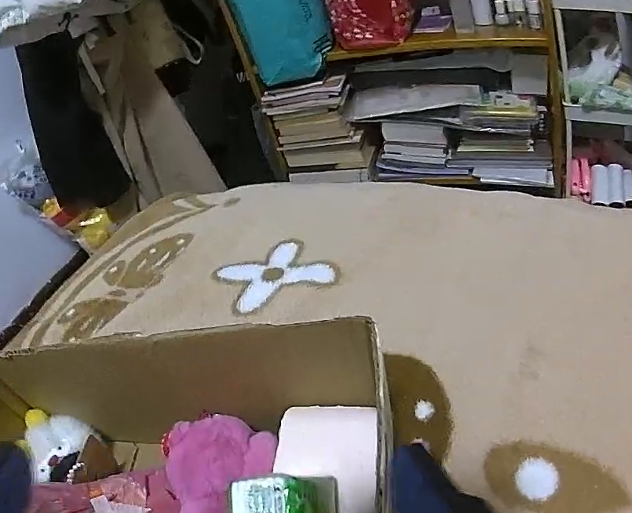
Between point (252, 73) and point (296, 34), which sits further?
point (252, 73)

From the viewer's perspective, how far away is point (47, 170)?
1.020 metres

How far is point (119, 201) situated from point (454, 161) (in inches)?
32.15

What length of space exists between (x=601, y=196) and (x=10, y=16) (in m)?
1.229

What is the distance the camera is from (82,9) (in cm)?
79.8

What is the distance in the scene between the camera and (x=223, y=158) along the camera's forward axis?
120.5 cm

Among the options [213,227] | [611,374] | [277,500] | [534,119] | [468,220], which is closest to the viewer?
[277,500]

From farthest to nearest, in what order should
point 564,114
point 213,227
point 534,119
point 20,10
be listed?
point 534,119, point 564,114, point 20,10, point 213,227

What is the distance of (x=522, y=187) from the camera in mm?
1062

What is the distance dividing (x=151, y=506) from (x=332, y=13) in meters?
0.981

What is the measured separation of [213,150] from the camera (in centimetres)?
118.5

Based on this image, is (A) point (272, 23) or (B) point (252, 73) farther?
(B) point (252, 73)

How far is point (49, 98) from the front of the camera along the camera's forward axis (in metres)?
0.926

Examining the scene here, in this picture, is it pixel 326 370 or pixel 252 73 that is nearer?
pixel 326 370

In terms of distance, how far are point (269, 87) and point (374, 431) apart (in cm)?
98.4

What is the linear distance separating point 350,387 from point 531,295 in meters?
0.188

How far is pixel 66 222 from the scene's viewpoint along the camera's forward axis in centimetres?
110.8

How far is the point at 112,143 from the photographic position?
1.065 metres

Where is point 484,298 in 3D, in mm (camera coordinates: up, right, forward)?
(-28, 128, 351)

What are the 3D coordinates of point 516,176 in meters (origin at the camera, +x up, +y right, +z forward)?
(0.192, 0.468, 1.048)

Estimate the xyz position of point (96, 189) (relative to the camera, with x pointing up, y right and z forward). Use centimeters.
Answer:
(17.1, -51.6, 106.8)

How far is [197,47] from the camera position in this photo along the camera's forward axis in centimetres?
111.5

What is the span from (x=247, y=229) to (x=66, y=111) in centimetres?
71.5
